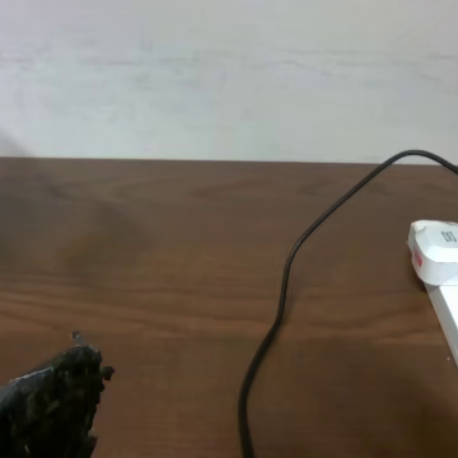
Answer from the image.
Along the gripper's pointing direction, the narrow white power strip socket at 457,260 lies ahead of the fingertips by 21.6 centimeters.
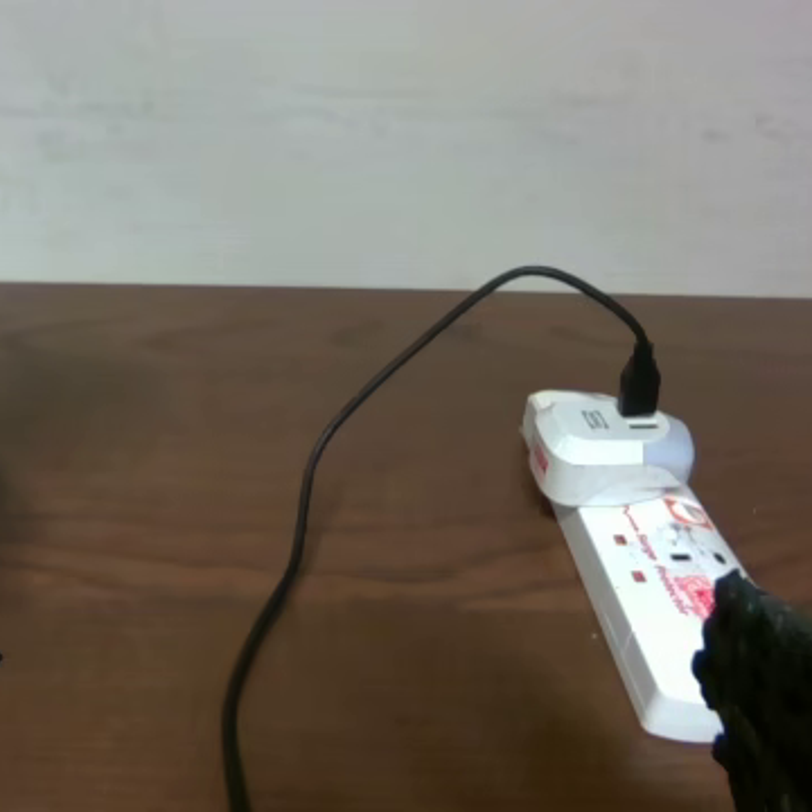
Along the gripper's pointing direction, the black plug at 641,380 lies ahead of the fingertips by 23.6 centimeters.
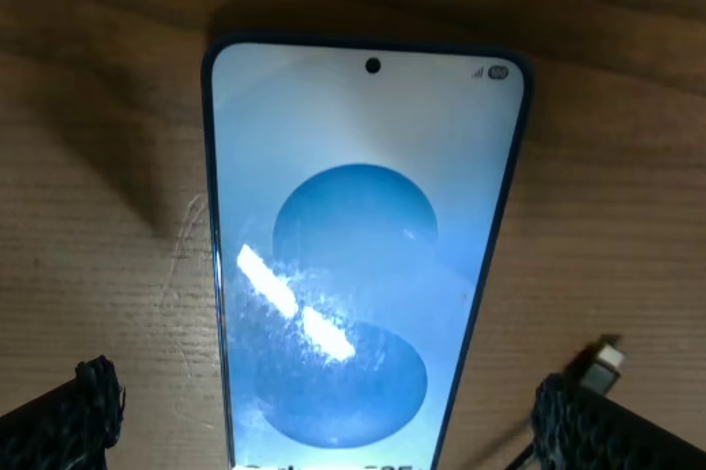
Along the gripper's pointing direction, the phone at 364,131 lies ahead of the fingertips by 3.4 centimeters.
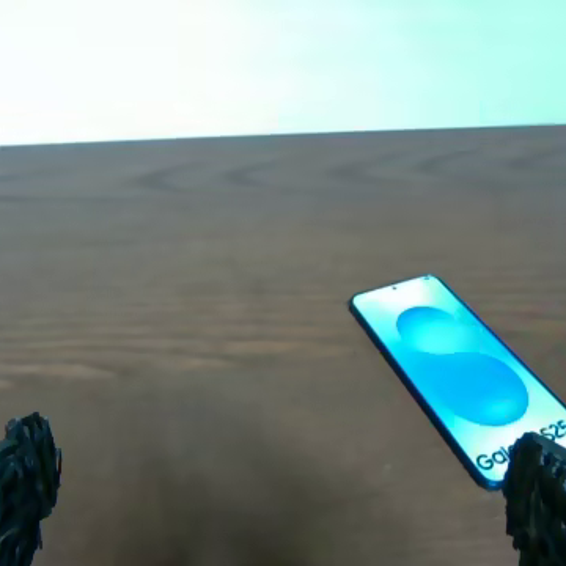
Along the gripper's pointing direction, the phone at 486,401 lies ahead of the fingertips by 16.8 centimeters.
